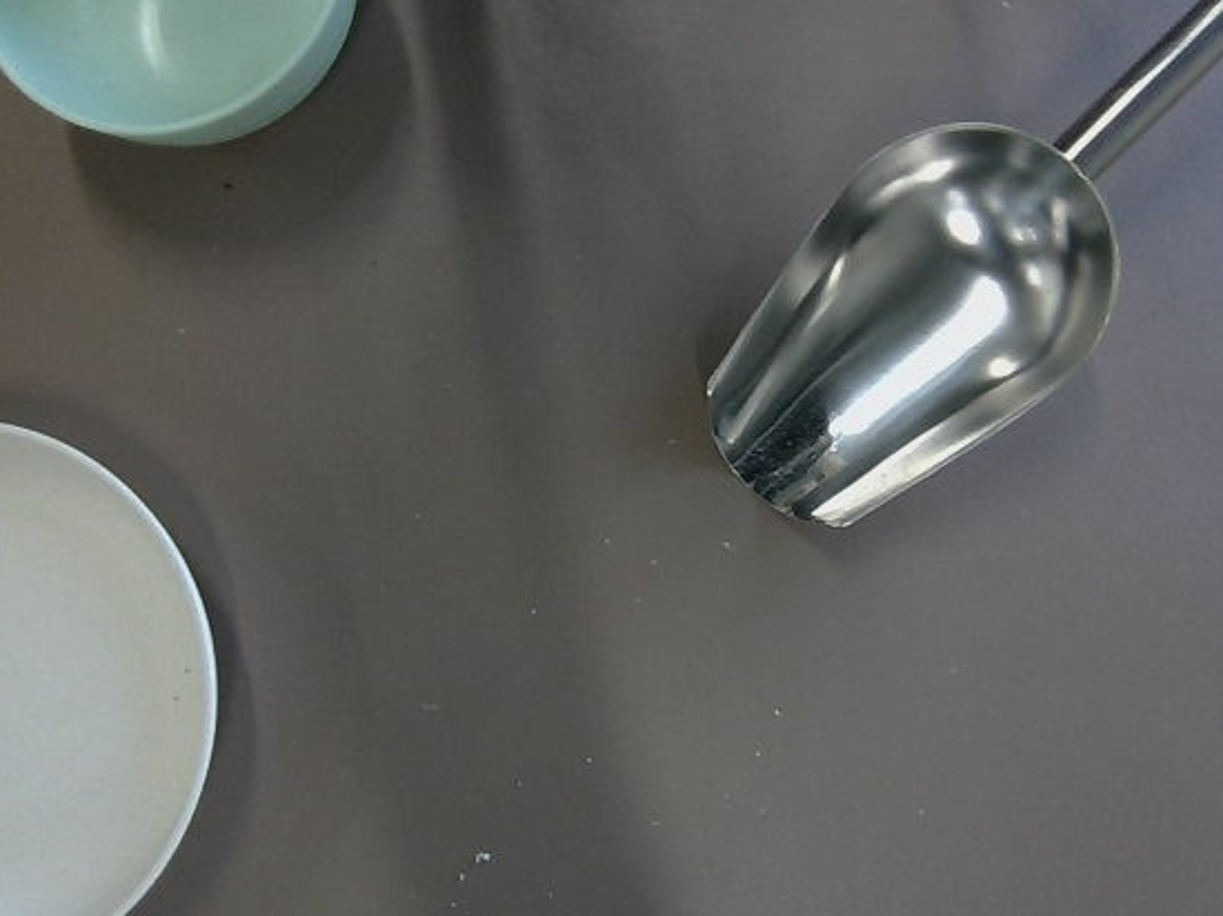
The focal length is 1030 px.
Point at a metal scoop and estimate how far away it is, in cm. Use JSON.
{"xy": [923, 341], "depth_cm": 35.0}
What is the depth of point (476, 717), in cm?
37.8
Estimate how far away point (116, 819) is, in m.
0.377
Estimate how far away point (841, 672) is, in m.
0.372
